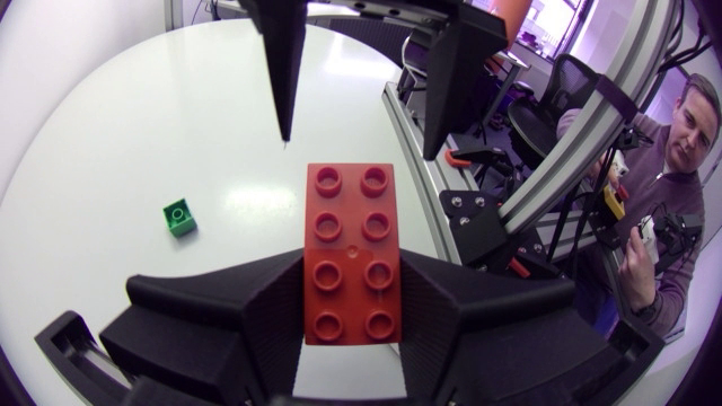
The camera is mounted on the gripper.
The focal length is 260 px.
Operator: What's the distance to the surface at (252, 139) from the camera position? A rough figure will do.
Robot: around 35 cm
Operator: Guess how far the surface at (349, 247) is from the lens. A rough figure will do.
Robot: around 8 cm
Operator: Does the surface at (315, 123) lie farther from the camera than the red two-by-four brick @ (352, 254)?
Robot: yes
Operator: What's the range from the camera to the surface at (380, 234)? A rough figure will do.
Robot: around 8 cm
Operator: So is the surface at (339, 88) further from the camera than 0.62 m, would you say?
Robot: no
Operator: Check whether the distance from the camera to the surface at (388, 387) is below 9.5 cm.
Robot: no
